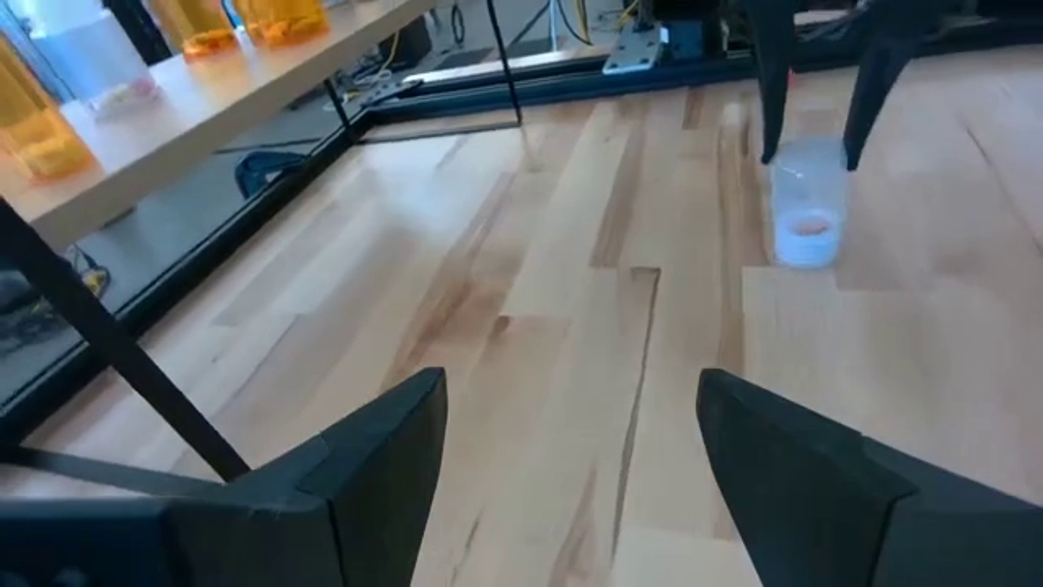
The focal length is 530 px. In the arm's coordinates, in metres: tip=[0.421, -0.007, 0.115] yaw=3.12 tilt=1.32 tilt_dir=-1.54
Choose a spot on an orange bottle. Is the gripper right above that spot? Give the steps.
Orange bottle: pixel (41, 141)
Where the gripper would land: below the picture
Offset right in the picture ~ -0.176 m
Offset up in the picture ~ 0.104 m
Picture right, in the arm's axes = (cos(yaw), sin(yaw)) = (cos(3.12), sin(3.12)) = (-1.000, 0.022)
Picture up, in the arm's axes = (-sin(yaw), cos(yaw)) = (-0.022, -1.000)
Move = offset right * picture right + offset up * picture up = -0.176 * (-1.000, 0.022) + 0.104 * (-0.022, -1.000) = (0.174, -0.108) m
Target = tip + move = (0.421, -0.007) + (0.174, -0.108) = (0.595, -0.115) m
Distance to move = sqrt(0.174**2 + (-0.108)**2) = 0.205 m
Lined up (within 0.02 m)? 0.205 >= 0.02, so no
